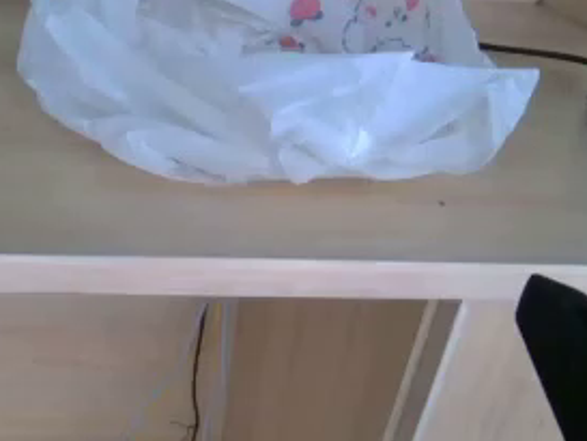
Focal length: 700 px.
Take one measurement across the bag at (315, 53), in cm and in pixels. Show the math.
Physical span ≈ 23.6 cm
Endpoints: (20, 53), (482, 53)
Apparent span = 482 − 20 = 462 px
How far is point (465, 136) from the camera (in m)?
0.271
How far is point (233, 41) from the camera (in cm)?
48.0
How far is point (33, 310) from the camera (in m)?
0.821
